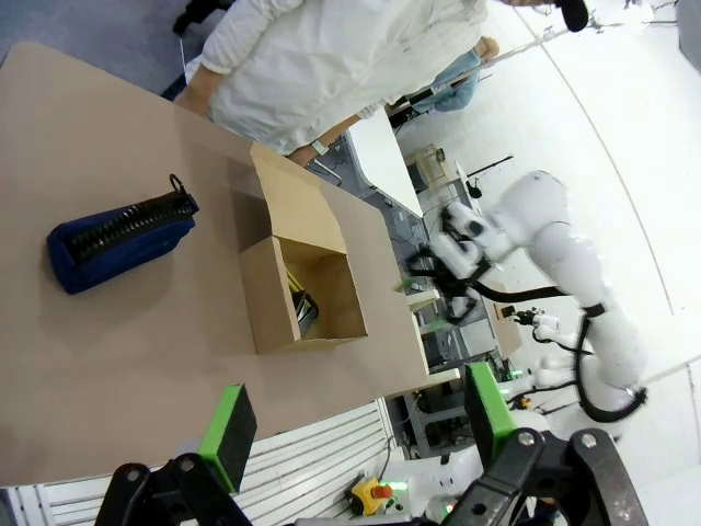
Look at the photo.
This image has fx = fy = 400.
Looking at point 650,385 and the pouch near 118,235, the one further back is point 650,385.
From where the picture was taken, point 413,419 is about 2716 millimeters away.
From the viewpoint of this photo, point 292,258 is 782 millimeters away.
